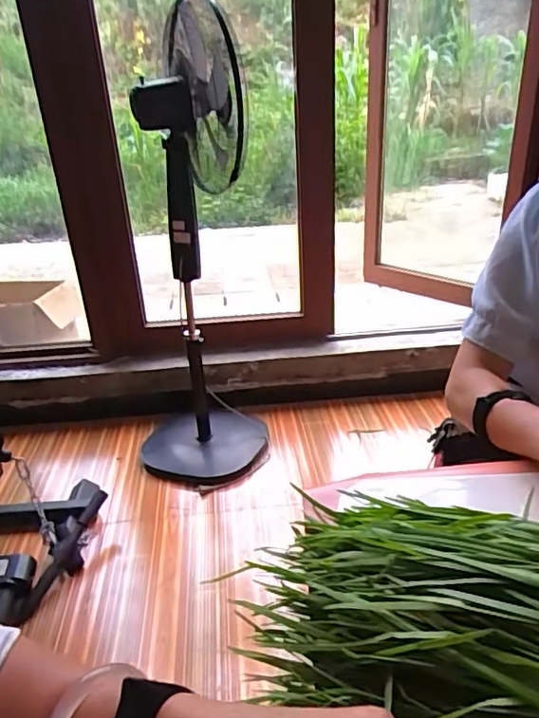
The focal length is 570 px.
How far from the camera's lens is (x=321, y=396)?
2.216 metres

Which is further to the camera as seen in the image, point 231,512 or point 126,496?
point 126,496

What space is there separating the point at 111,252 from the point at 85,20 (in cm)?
73.2

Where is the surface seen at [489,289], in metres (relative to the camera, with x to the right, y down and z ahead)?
(0.294, -0.091, 0.773)

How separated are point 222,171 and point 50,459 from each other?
118.3 centimetres

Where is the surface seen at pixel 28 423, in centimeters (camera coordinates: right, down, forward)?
(-97.3, 26.3, 226.0)

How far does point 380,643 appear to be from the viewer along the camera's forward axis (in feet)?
1.240

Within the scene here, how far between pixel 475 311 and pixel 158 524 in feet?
4.048

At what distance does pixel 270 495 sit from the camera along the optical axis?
5.692ft

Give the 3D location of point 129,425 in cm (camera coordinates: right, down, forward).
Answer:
(-54.1, 25.9, 216.4)

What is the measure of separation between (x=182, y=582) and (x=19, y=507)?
23.95 inches

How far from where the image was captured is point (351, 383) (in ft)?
7.277

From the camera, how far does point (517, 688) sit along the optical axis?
333 millimetres

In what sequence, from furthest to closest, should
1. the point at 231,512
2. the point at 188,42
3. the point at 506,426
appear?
the point at 231,512 → the point at 188,42 → the point at 506,426

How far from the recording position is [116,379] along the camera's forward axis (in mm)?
2226

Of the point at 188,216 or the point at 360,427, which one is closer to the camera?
the point at 188,216

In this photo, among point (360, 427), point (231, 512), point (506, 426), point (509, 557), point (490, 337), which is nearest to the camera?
point (509, 557)

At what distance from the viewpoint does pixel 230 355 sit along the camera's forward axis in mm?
2216

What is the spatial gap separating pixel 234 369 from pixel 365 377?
1.671ft

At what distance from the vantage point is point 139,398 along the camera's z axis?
2209 millimetres

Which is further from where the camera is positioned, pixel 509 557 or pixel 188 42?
pixel 188 42

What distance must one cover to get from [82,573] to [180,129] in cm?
126.7

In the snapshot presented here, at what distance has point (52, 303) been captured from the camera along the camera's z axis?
8.309 ft
